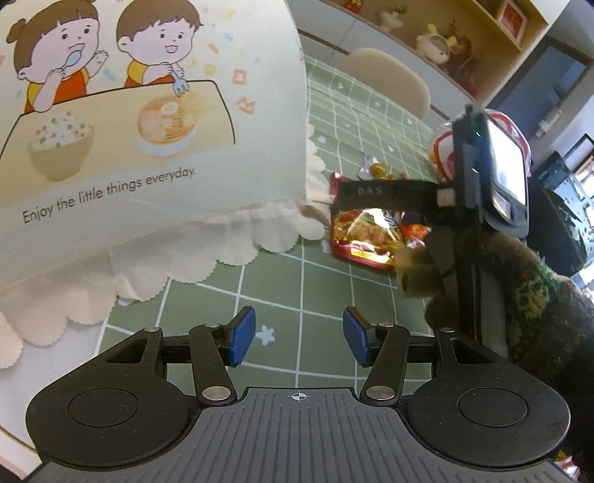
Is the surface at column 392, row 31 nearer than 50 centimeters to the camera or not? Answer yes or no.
No
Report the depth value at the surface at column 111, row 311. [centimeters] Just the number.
14.7
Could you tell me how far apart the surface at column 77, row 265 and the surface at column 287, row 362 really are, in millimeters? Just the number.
167
